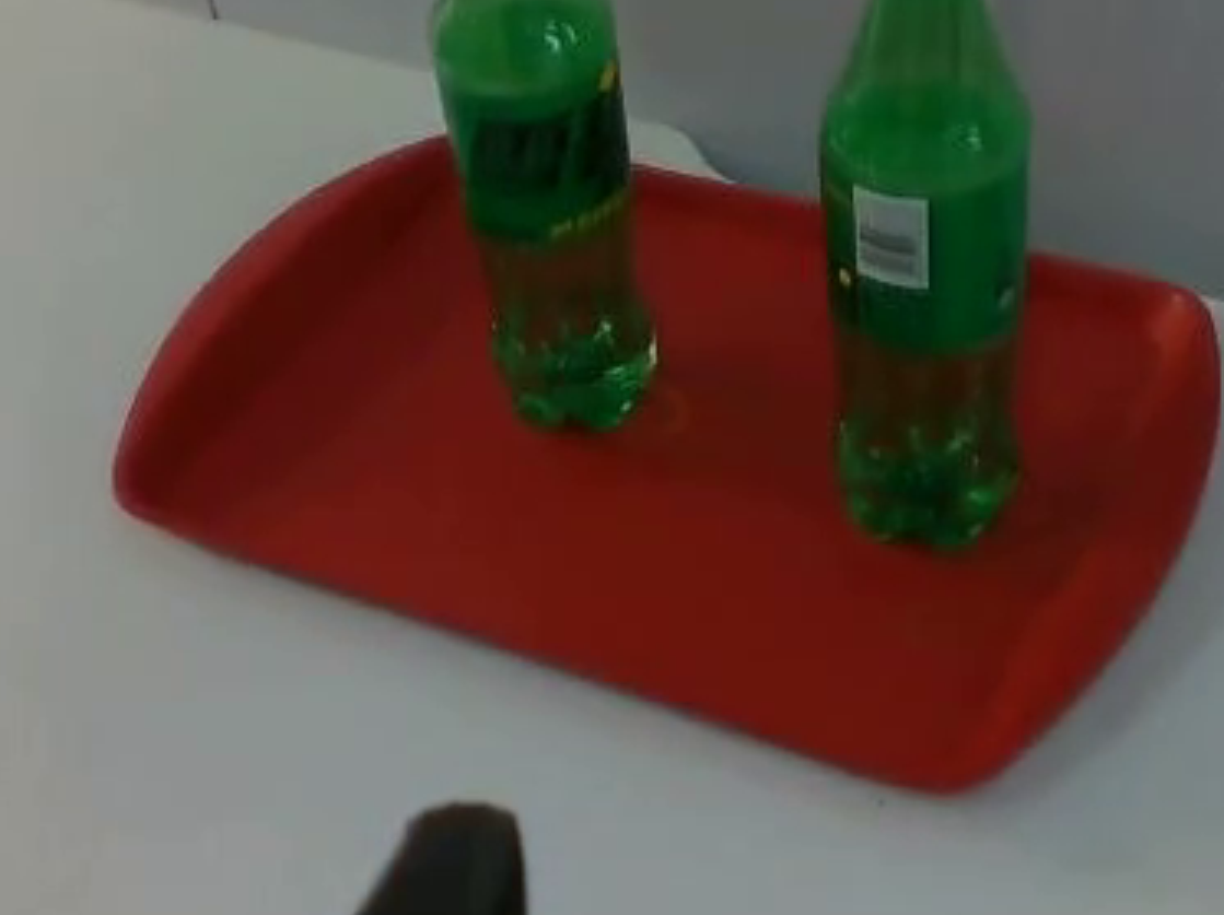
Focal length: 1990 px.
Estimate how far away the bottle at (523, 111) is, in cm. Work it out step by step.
Physical size: about 5.9 cm
Opposite edges: (447, 122), (622, 97)
Size in pixels = sqrt((622 - 447)^2 + (122 - 97)^2) = 177 px
Distance = focal length * physical size / size in pixels = 1990 * 5.9 / 177 = 66.3 cm
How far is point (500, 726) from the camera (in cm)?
65.0
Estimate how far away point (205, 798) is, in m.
0.64
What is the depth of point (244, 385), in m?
0.78
